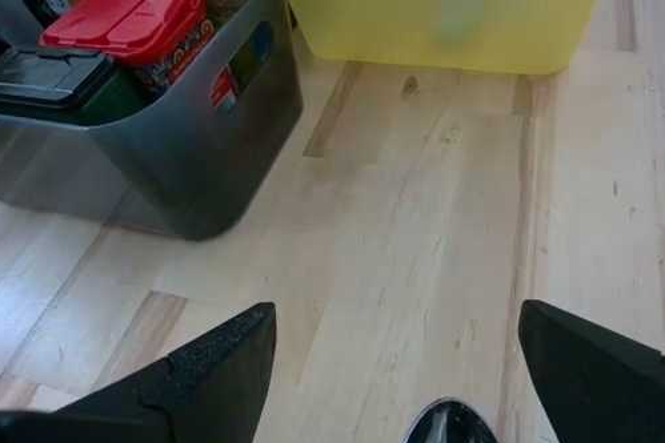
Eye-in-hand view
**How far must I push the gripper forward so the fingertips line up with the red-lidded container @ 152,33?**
About 93 mm

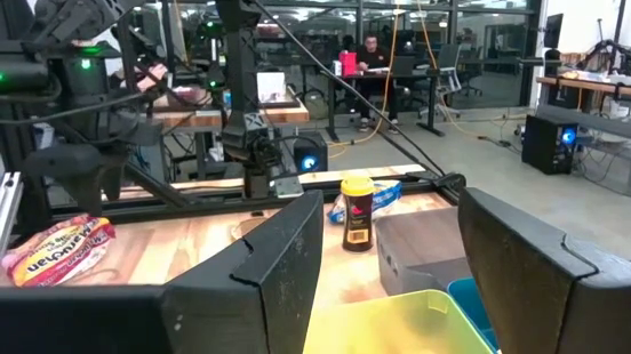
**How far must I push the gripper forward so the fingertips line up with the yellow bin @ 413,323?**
About 194 mm

